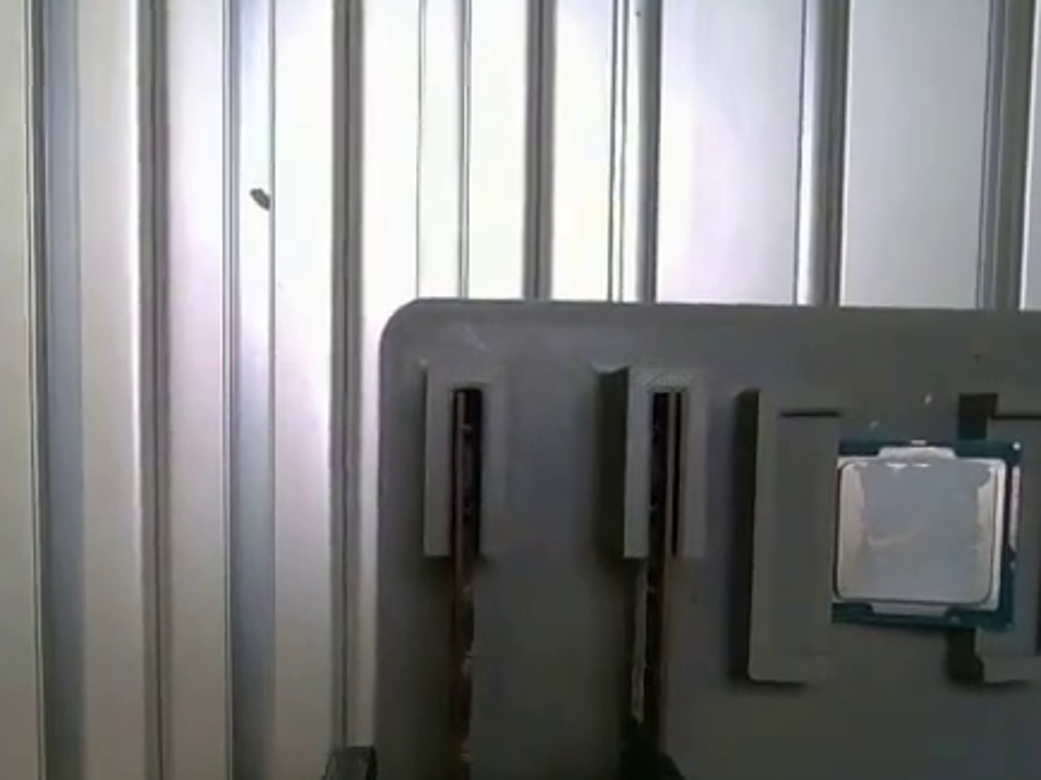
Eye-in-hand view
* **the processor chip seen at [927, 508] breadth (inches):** 1.3
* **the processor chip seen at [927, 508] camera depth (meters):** 0.185
